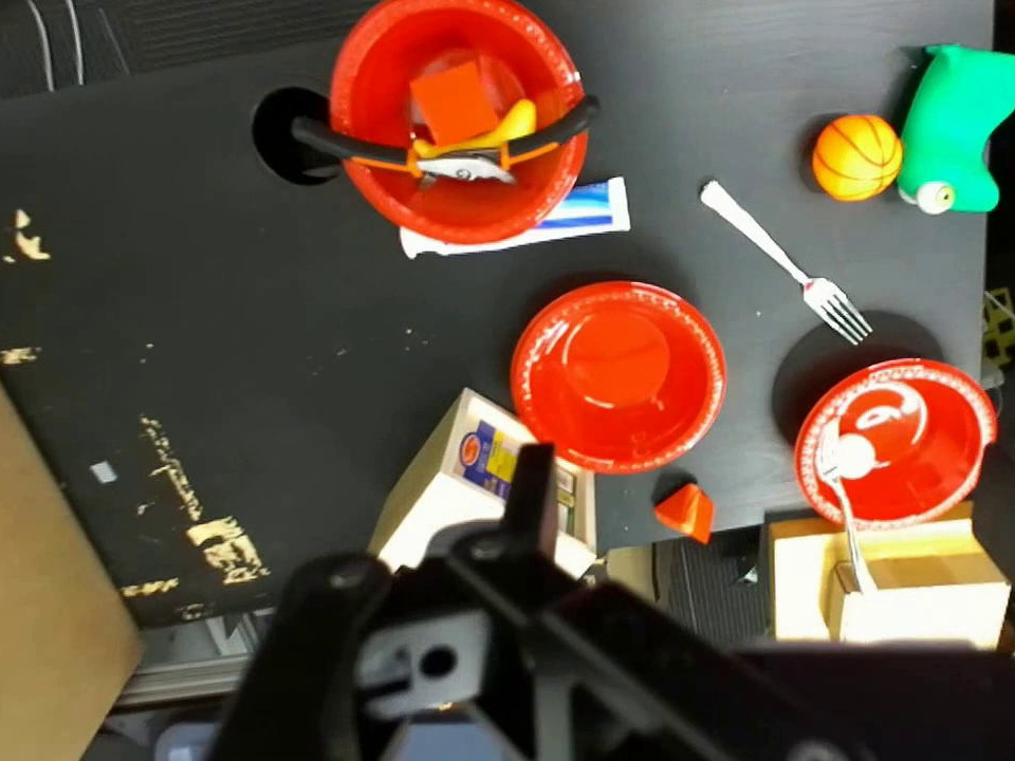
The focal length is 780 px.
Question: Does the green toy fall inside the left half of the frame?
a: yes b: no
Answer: b

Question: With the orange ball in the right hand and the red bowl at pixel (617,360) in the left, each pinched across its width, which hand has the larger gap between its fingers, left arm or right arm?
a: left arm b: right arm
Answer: a

